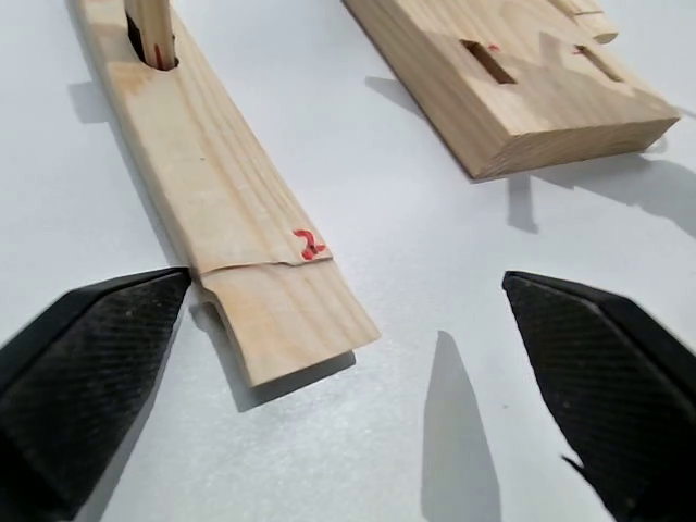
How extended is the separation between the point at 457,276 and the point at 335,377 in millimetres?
66

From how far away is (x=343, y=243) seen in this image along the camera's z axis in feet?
0.427

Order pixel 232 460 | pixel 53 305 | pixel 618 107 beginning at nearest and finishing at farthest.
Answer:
pixel 53 305, pixel 232 460, pixel 618 107

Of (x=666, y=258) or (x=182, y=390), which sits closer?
(x=182, y=390)

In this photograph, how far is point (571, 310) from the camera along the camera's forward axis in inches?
2.74

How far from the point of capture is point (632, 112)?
0.629 feet

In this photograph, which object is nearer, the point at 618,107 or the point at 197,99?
the point at 197,99

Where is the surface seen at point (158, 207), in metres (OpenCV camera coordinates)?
(-0.066, -0.023, 0.116)

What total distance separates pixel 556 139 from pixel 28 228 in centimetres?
22.6

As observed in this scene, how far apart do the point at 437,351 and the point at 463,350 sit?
0.010m

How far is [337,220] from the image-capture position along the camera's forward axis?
0.135 meters

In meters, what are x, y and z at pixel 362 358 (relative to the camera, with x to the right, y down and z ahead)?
(0.005, 0.029, 0.109)

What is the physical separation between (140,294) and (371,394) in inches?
2.76

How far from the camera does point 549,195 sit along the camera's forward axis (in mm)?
177

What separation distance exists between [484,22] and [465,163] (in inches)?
4.03

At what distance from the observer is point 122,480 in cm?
8.0

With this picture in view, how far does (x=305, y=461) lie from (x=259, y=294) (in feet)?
0.159

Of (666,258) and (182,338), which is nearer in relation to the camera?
(182,338)

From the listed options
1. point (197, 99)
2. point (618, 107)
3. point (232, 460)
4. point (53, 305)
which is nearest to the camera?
point (53, 305)

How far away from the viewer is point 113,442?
66 millimetres

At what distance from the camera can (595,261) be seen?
0.158 m

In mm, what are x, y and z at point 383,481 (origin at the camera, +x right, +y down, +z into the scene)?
(10, 59, 93)

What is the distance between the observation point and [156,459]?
8.4 centimetres
